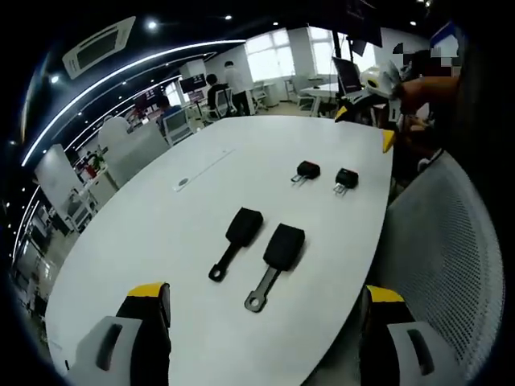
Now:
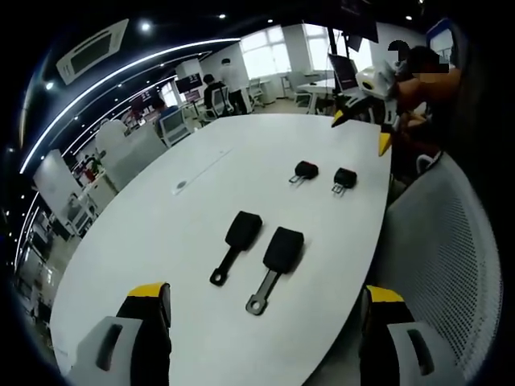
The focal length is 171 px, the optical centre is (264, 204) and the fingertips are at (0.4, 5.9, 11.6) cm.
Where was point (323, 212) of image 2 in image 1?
[325, 211]
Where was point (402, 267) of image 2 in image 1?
[403, 264]
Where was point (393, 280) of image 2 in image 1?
[394, 278]
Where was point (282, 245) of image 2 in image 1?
[283, 242]
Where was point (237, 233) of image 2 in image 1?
[238, 229]
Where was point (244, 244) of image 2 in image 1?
[244, 241]
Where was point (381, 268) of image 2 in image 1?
[382, 266]
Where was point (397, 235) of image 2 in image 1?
[397, 233]
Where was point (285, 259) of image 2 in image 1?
[285, 256]
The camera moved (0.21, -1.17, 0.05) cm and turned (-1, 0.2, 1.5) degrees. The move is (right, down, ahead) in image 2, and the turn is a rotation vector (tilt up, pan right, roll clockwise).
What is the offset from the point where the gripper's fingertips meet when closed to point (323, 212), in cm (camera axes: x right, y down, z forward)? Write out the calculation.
In image 1: (325, 211)
Lens distortion: small
With the camera's turn undone = (325, 211) rotated by (1, -0.2, -1.5) degrees = (324, 206)
Shift in y = 206 - 212 = -6 px, too small to triangulate
Depth by eye ~ 33.3 cm
Right of the camera ~ 12.0 cm
Down from the camera ~ 1.6 cm
Offset = (right, down, depth) - fingertips = (12.0, 1.6, 33.3) - (0.4, 5.9, 11.6) = (11.6, -4.3, 21.7) cm
Between the fingers? no
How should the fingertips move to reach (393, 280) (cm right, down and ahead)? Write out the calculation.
In image 1: (394, 278)
Lens distortion: too large to triangulate
Depth by eye ~ 18.1 cm
Right of the camera ~ 19.1 cm
Down from the camera ~ 11.2 cm
Offset = (right, down, depth) - fingertips = (19.1, 11.2, 18.1) - (0.4, 5.9, 11.6) = (18.7, 5.3, 6.5) cm
Between the fingers? no
